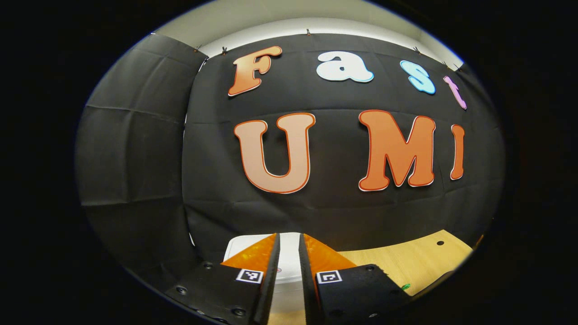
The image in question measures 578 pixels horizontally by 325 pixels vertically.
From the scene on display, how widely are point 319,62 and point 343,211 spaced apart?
2.427 ft

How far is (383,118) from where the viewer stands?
16.70 inches

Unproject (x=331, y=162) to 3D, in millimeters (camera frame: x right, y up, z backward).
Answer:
(148, 9, -494)

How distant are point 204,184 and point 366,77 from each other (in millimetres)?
908

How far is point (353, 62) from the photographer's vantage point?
17.74 inches

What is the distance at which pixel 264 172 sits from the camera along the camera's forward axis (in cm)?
56.6

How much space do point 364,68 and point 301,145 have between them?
503 millimetres

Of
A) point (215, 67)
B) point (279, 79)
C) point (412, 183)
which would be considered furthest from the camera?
point (215, 67)

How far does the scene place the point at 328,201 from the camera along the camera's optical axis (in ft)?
1.691

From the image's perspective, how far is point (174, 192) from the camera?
1.684 feet

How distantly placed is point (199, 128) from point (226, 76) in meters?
0.389

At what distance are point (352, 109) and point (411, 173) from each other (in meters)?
0.372

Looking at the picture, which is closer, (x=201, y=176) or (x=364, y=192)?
(x=364, y=192)

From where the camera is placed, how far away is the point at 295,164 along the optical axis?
0.520 m

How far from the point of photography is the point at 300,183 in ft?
1.728

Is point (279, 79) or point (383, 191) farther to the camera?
point (279, 79)

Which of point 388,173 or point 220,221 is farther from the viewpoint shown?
point 220,221

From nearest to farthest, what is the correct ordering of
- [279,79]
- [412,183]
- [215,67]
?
[412,183]
[279,79]
[215,67]

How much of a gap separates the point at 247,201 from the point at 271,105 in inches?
18.58

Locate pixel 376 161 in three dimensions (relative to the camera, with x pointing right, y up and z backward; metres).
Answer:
(0.312, 0.015, -0.452)

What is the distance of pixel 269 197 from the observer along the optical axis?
0.582 metres

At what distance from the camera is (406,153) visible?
41.7 centimetres

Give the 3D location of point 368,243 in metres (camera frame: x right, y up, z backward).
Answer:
(0.390, -0.440, -0.532)
